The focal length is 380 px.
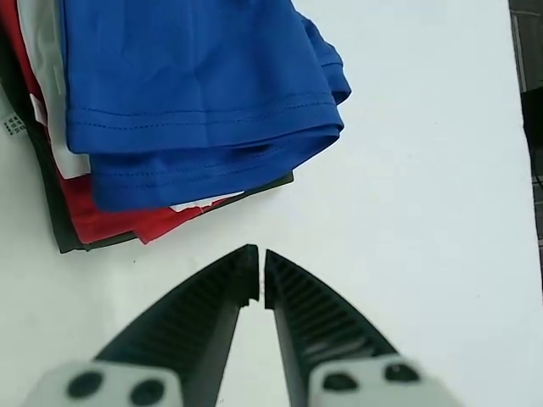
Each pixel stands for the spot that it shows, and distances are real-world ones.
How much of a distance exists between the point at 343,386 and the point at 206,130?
148 millimetres

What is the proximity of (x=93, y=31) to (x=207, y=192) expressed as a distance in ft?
0.29

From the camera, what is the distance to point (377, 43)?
1.013ft

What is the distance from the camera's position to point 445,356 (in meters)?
0.32

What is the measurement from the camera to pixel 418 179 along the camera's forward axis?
1.037 ft

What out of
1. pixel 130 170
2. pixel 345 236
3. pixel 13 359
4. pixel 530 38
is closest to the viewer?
pixel 130 170

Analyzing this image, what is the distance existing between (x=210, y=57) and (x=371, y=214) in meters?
0.17

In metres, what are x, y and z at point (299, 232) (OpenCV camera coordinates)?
(0.015, 0.021, 0.280)

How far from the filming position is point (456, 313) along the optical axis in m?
0.32

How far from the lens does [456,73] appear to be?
0.33 m

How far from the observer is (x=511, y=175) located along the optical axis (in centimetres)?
35.0

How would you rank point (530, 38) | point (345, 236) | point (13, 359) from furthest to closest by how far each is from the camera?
point (530, 38)
point (345, 236)
point (13, 359)

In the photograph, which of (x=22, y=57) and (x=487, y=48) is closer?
(x=22, y=57)

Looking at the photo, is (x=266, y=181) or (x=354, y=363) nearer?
(x=354, y=363)

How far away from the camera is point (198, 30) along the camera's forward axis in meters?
0.20

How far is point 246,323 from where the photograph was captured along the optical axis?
264 millimetres

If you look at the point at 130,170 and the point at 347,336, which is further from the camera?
the point at 130,170

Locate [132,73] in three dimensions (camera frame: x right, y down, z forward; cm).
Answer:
(-6.8, -6.1, 18.0)

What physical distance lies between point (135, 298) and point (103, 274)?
2.4 cm

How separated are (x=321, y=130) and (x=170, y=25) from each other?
9.2 cm

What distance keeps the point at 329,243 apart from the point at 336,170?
5.6 cm

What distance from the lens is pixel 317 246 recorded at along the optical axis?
284 mm

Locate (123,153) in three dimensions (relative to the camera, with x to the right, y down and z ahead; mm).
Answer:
(-70, -23, 173)
